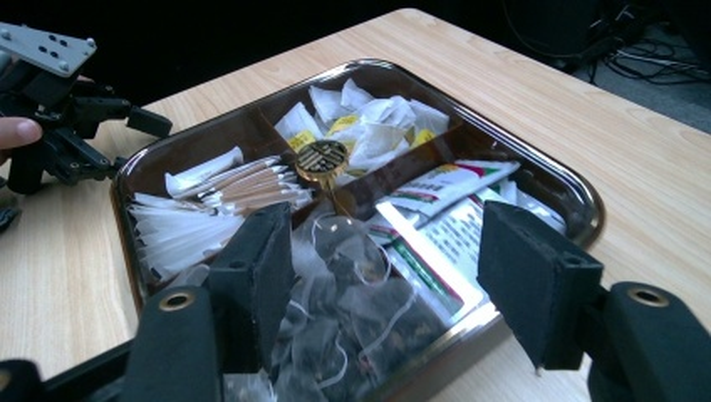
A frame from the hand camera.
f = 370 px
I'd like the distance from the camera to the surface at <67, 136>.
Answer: approx. 306 mm
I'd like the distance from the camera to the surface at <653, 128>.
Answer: approx. 333 mm
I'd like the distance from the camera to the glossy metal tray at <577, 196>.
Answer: approx. 215 mm
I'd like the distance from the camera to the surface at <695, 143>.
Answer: approx. 315 mm
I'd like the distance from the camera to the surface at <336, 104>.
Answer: approx. 327 mm
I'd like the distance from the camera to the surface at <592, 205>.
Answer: approx. 205 mm
